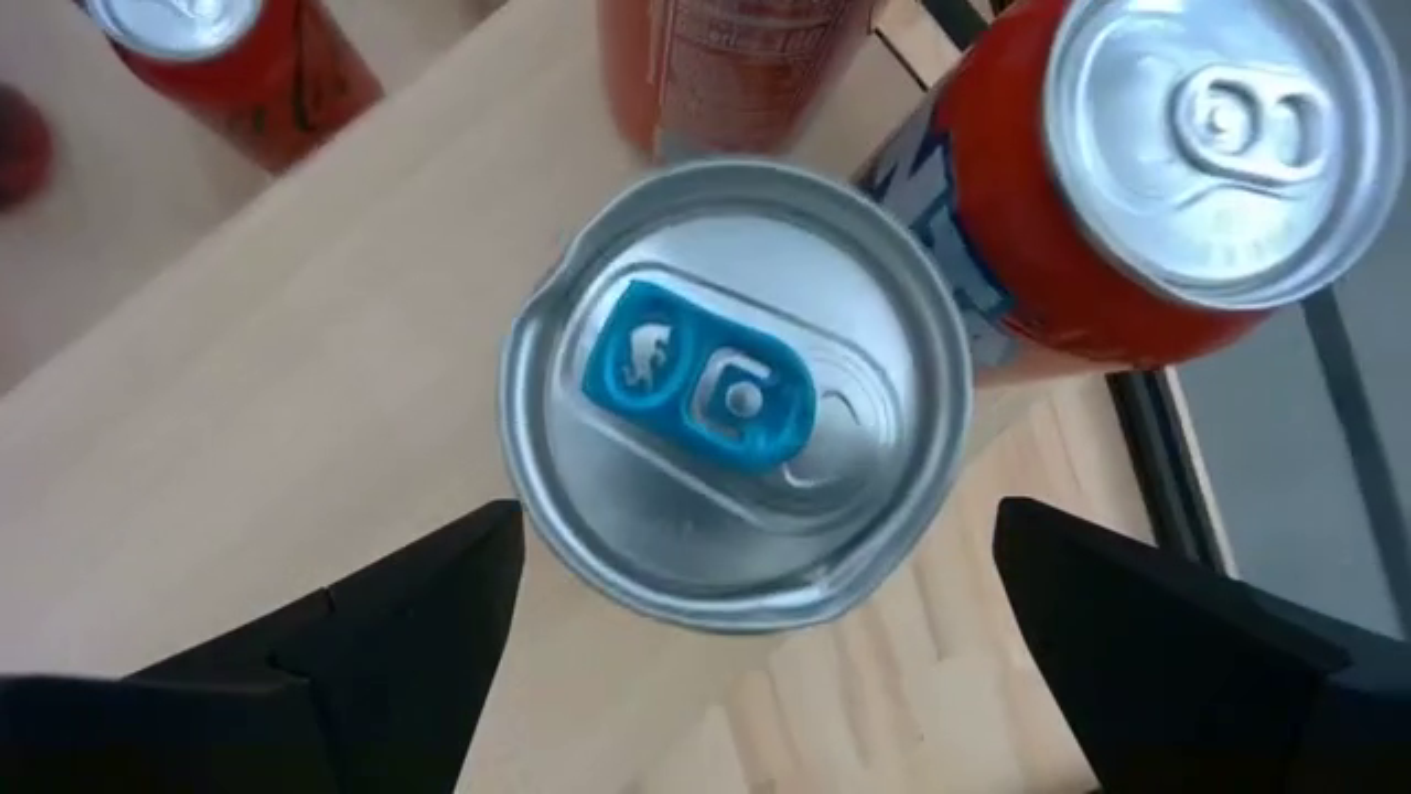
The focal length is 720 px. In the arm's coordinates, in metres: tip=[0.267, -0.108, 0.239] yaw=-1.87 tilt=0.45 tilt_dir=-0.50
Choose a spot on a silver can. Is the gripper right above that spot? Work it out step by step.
Silver can: at (737, 362)
Where the gripper would land: (768, 522)
Gap right in the image ~ -0.006 m
Gap up in the image ~ 0.023 m
Image right, in the arm's axes = (cos(yaw), sin(yaw)) = (cos(-1.87), sin(-1.87)) = (-0.295, -0.956)
Image up, in the arm's axes = (-sin(yaw), cos(yaw)) = (0.956, -0.295)
Move = gap right * image right + gap up * image up = -0.006 * (-0.295, -0.956) + 0.023 * (0.956, -0.295) = (0.024, -0.001) m
New position = tip + move = (0.267, -0.108) + (0.024, -0.001) = (0.291, -0.109) m
Distance to move = sqrt(0.024**2 + (-0.001)**2) = 0.024 m
Lined up (within 0.02 m)? 0.024 >= 0.02, so no
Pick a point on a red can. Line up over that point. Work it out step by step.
Red can: at (256, 65)
Where the gripper would land: (768, 522)
Gap right in the image ~ -0.144 m
Gap up in the image ~ 0.139 m
Image right, in the arm's axes = (cos(yaw), sin(yaw)) = (cos(-1.87), sin(-1.87)) = (-0.295, -0.956)
Image up, in the arm's axes = (-sin(yaw), cos(yaw)) = (0.956, -0.295)
Move = gap right * image right + gap up * image up = -0.144 * (-0.295, -0.956) + 0.139 * (0.956, -0.295) = (0.175, 0.097) m
New position = tip + move = (0.267, -0.108) + (0.175, 0.097) = (0.442, -0.011) m
Distance to move = sqrt(0.175**2 + 0.097**2) = 0.200 m
Lined up before moving (within 0.02 m)? 0.200 >= 0.02, so no
